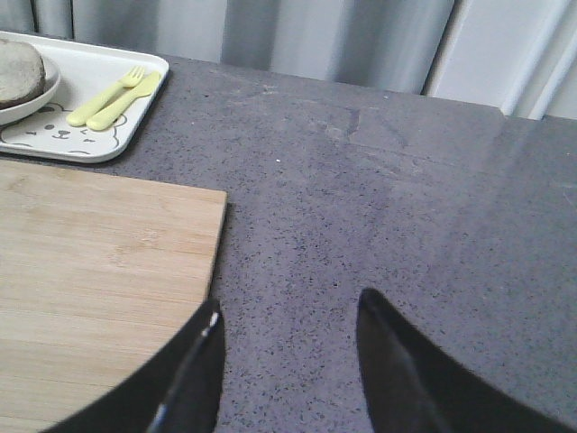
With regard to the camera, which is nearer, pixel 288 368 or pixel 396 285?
pixel 288 368

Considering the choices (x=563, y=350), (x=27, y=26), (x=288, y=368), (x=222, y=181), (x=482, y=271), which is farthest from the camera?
(x=27, y=26)

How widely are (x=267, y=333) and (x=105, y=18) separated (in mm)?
582

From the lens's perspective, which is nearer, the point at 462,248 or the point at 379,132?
the point at 462,248

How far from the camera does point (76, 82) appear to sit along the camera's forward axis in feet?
1.828

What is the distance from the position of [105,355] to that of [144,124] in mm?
309

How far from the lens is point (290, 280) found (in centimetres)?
36.1

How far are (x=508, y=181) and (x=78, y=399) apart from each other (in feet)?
1.633

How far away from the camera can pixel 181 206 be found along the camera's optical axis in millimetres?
386

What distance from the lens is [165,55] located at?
678 mm

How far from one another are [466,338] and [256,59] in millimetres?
525

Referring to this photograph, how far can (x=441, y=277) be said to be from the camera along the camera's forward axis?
1.283 feet

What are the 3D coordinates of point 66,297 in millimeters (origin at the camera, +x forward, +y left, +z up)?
(298, 146, -61)

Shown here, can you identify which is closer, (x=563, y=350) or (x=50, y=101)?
(x=563, y=350)

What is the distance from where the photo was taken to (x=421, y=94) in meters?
0.730

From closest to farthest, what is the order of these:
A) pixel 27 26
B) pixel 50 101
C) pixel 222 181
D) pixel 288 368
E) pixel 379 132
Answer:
pixel 288 368 < pixel 222 181 < pixel 50 101 < pixel 379 132 < pixel 27 26

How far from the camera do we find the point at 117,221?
0.360 m

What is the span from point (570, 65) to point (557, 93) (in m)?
0.049

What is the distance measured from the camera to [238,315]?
1.072 ft

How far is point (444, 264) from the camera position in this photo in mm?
404

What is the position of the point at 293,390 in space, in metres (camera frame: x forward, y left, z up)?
(0.288, -0.005, -0.119)

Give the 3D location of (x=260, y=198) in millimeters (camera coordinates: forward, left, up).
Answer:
(439, 25, 7)

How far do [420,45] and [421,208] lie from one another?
0.335 meters
